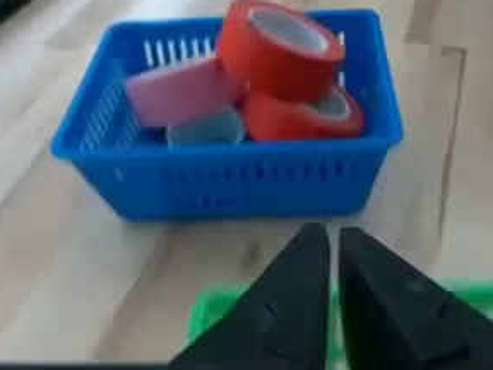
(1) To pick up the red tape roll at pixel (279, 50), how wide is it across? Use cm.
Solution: approximately 5.7 centimeters
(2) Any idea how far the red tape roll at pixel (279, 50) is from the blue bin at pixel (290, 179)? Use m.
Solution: approximately 0.058 meters
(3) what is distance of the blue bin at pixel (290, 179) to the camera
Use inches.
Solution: approximately 9.9 inches
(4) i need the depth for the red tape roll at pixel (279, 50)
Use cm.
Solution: approximately 25.1 centimeters
